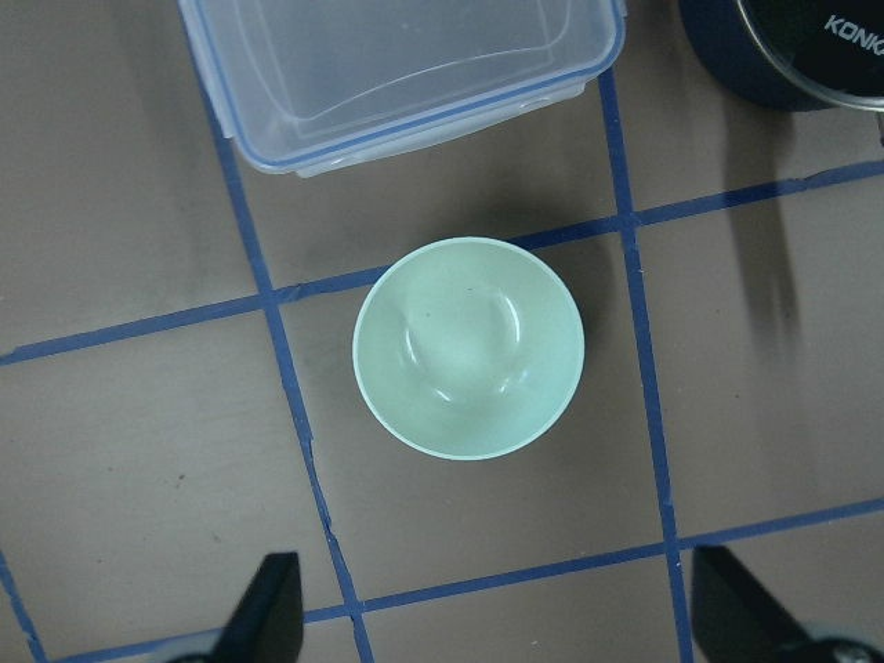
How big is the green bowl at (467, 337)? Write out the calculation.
True size ≈ 13.6 cm
Edges: (352, 348), (583, 348)
Apparent size = 583 - 352 = 231 px
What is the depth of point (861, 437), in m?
0.45
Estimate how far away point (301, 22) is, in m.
0.38
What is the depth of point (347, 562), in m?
0.47
